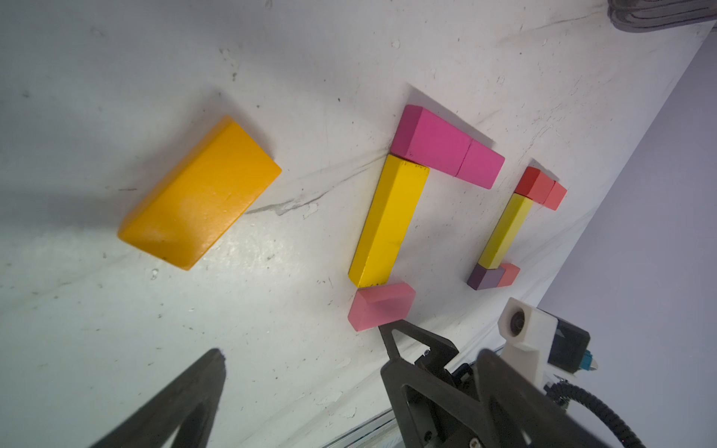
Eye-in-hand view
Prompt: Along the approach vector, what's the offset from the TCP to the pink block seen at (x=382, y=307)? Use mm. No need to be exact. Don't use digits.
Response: ninety-two millimetres

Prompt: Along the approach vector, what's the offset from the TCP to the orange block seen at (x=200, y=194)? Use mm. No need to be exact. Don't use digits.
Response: thirty-two millimetres

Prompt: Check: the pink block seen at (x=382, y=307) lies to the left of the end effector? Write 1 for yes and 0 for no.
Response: 0

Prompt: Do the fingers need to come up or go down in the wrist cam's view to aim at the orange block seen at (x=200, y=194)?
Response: up

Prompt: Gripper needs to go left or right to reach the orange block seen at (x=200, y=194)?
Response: left

